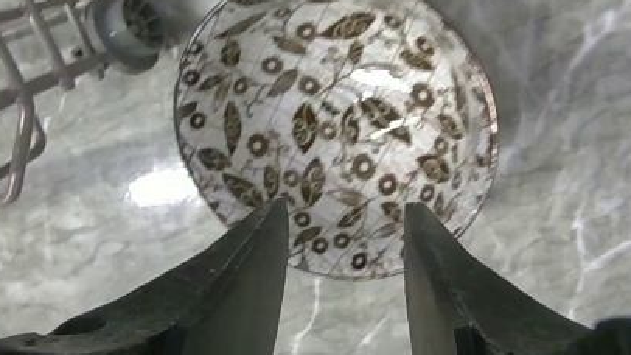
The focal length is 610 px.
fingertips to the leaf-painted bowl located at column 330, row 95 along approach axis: 100 mm.
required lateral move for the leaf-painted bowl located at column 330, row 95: Left.
